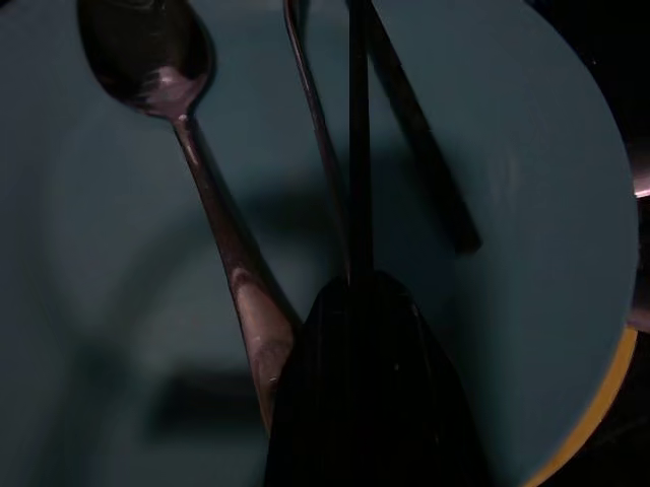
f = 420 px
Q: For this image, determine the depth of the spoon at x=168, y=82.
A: ~12.4 centimetres
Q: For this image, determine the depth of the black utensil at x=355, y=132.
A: ~12.1 centimetres
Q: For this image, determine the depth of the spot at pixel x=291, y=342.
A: ~10.3 centimetres
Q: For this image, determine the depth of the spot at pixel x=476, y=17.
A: ~13.1 centimetres
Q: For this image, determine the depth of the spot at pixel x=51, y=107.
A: ~13.1 centimetres
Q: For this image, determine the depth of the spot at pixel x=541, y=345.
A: ~10.2 centimetres
